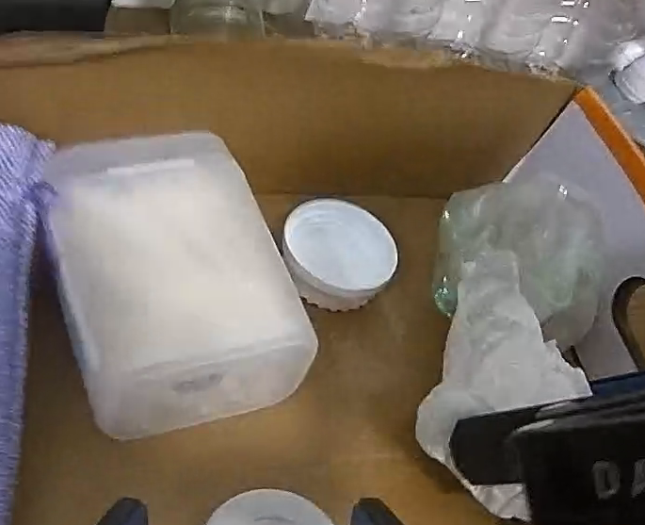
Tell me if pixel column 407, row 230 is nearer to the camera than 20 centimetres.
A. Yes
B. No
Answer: B.
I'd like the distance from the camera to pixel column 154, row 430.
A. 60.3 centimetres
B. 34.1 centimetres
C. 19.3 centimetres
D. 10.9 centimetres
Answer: C.
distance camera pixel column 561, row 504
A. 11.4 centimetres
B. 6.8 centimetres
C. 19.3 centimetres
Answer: A.
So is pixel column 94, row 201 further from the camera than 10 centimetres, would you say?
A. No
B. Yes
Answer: B.
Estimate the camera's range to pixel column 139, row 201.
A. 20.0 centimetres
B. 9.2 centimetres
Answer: A.
